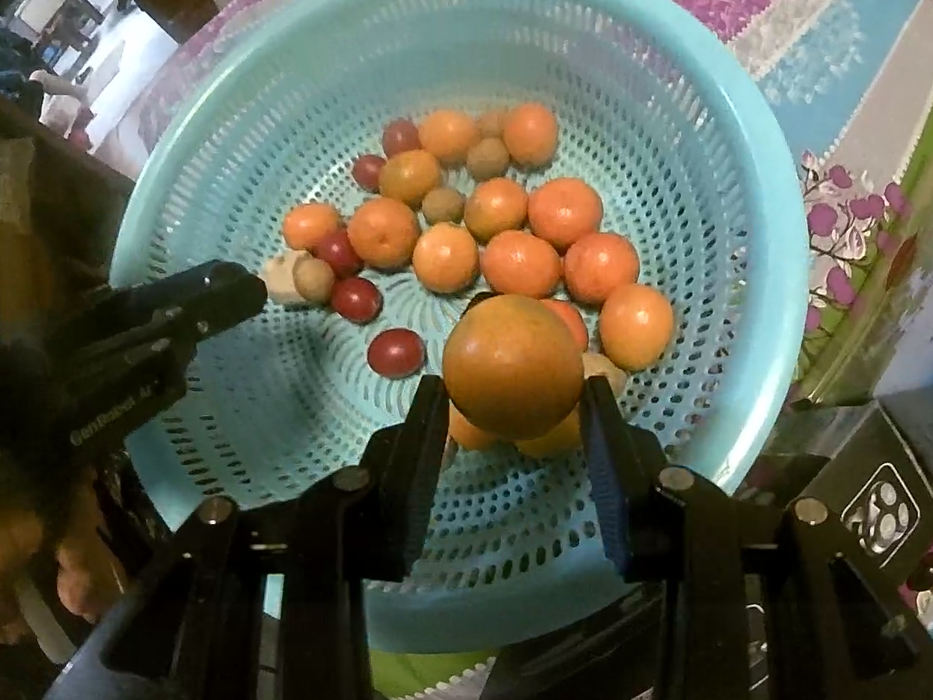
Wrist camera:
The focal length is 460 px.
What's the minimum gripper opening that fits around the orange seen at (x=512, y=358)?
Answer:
36 millimetres
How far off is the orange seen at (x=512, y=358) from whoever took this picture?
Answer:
106 millimetres
